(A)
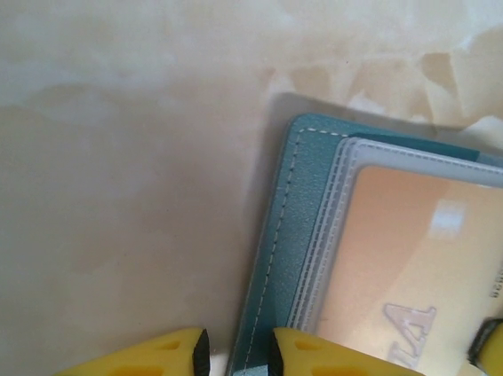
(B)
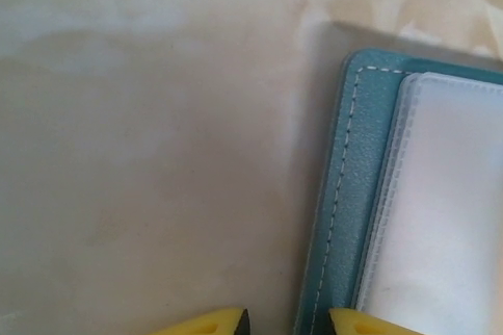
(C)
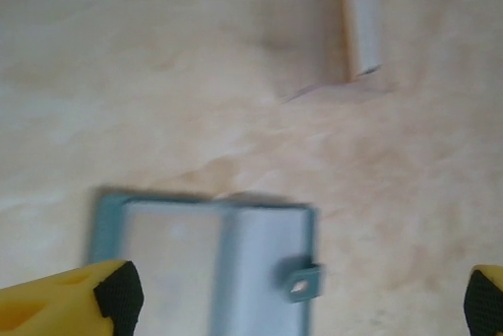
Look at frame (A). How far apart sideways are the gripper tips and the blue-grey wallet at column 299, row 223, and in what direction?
right by 1.4 centimetres
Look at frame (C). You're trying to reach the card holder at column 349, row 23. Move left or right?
right
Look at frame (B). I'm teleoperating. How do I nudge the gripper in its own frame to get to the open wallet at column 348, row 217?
right by 1.3 centimetres, up by 2.7 centimetres, forward by 0.5 centimetres
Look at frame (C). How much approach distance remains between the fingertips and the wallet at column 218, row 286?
10.6 centimetres
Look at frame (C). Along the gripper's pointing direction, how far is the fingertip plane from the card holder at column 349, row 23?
19.2 centimetres
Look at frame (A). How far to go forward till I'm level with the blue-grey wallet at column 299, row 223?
0.5 centimetres
